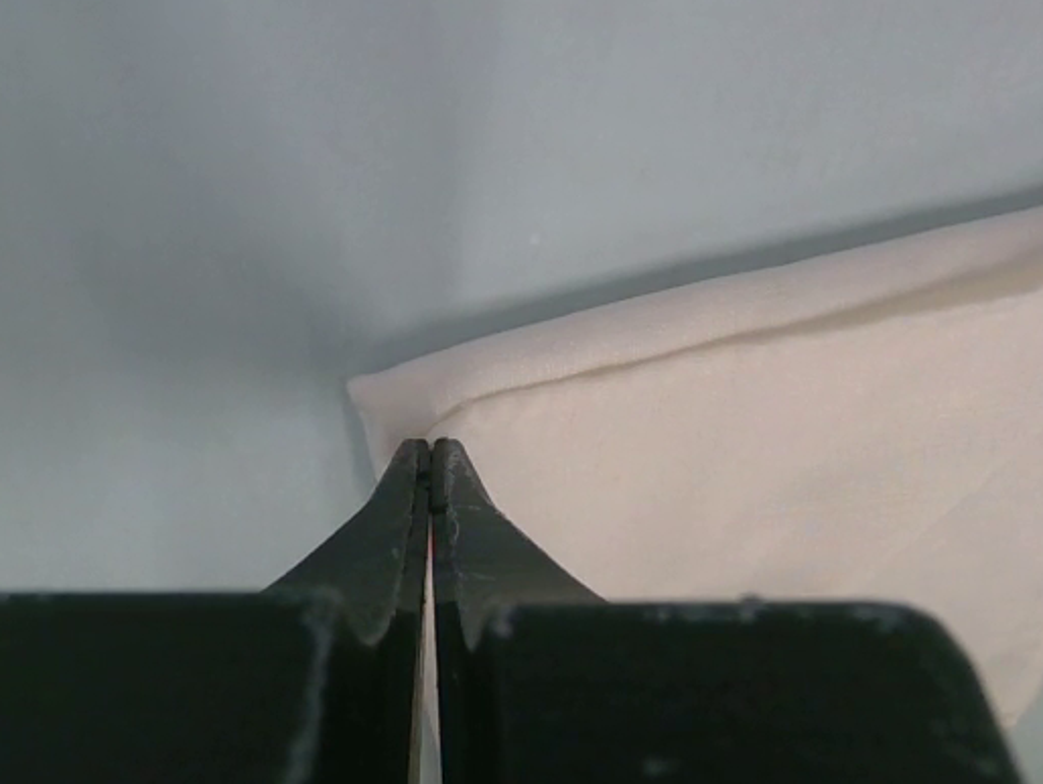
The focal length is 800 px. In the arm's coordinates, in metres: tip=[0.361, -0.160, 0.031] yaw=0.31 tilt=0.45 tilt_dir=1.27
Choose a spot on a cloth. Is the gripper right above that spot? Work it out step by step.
Cloth: pixel (845, 423)
Where the gripper would land: (407, 408)
Offset right in the image ≈ 0.114 m
Offset up in the image ≈ -0.025 m
Image right, in the arm's axes = (cos(yaw), sin(yaw)) = (cos(0.31), sin(0.31)) = (0.952, 0.305)
Image up, in the arm's axes = (-sin(yaw), cos(yaw)) = (-0.305, 0.952)
Move = offset right × image right + offset up × image up = 0.114 × (0.952, 0.305) + (-0.025) × (-0.305, 0.952) = (0.116, 0.011) m
New position = tip + move = (0.361, -0.160) + (0.116, 0.011) = (0.477, -0.149) m
Distance to move = √(0.116² + 0.011²) = 0.117 m
Lined up (within 0.02 m)? 0.117 ≥ 0.02, so no
